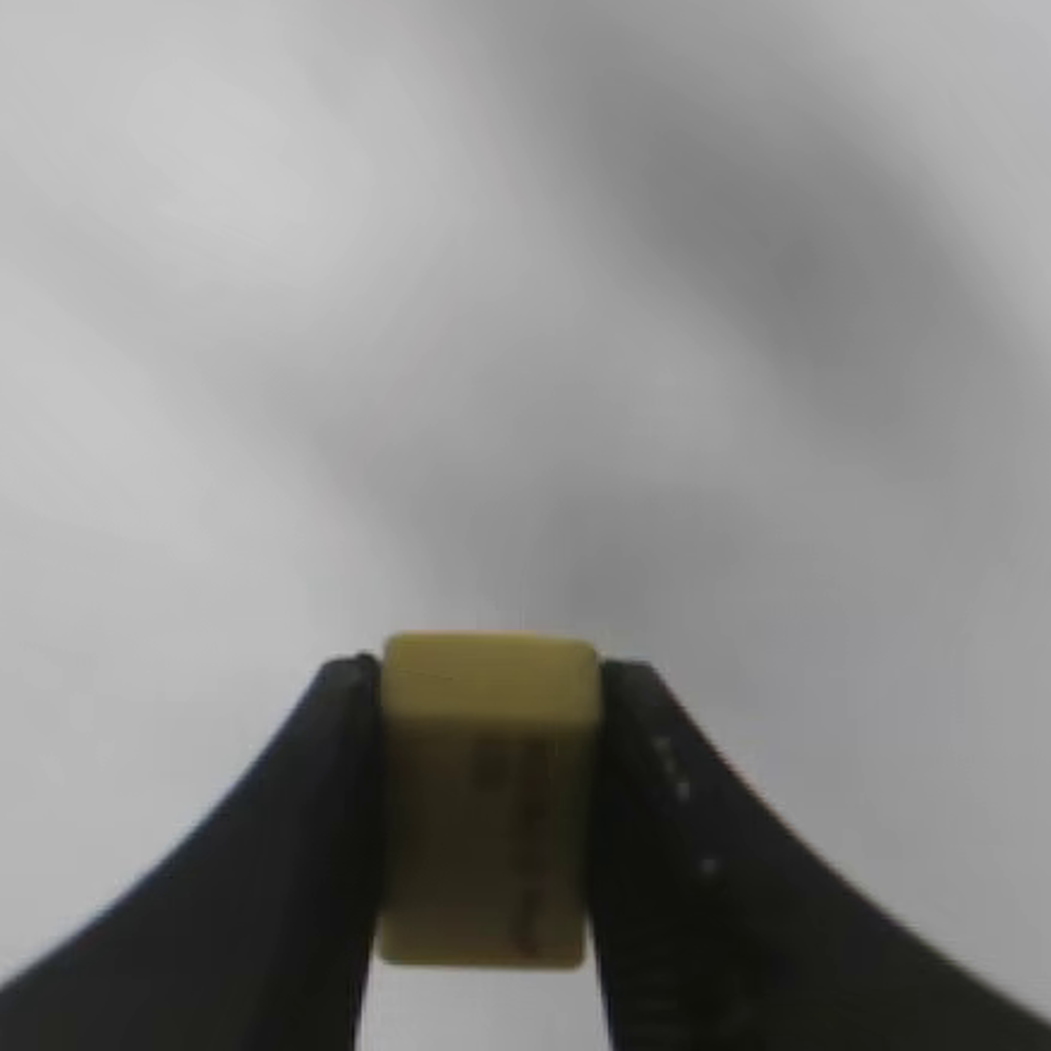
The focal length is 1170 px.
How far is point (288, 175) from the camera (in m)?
0.19
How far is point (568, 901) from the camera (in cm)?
11.2
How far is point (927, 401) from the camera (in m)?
0.20
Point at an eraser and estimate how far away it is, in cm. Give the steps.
Pixel: (489, 714)
Endpoints: (484, 967), (492, 634)
Span in pixels = sqrt((492 - 484)^2 + (967 - 634)^2) = 333 px
Actual span ≈ 3.3 cm
Depth = focal length * actual span / span in pixels = 1170 * 3.3 / 333 = 11.6 cm
